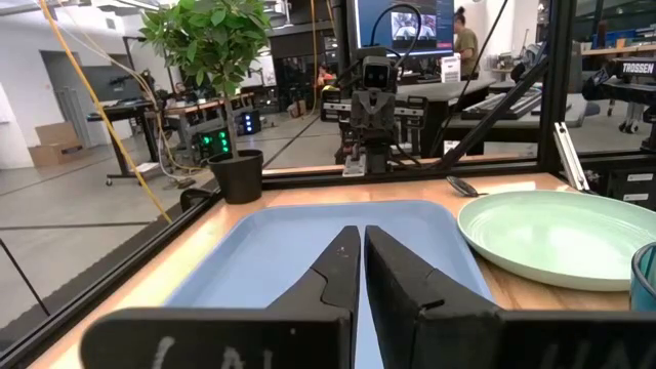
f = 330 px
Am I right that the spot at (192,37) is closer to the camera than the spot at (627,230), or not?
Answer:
no
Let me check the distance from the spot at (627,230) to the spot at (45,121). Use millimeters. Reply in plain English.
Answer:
Looks like 7145 mm.
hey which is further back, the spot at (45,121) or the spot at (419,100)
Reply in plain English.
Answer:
The spot at (45,121) is further away.
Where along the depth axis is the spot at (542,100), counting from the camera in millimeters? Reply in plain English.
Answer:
Somewhere near 665 mm.
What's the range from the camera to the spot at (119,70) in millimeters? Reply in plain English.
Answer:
Looks like 5021 mm.
